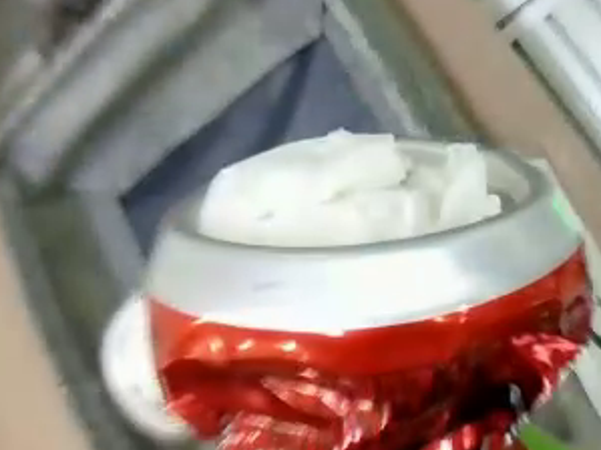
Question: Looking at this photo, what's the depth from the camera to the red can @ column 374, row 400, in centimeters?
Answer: I'd estimate 10.2cm.

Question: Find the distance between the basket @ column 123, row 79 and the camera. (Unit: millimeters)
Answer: Its depth is about 379mm.

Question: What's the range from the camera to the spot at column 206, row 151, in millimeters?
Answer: Its depth is about 410mm.

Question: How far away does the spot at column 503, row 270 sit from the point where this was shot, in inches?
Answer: I'd estimate 4.1in.

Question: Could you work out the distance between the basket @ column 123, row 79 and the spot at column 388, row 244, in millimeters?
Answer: About 307mm, straight-line.

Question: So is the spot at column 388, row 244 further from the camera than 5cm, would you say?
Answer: Yes.

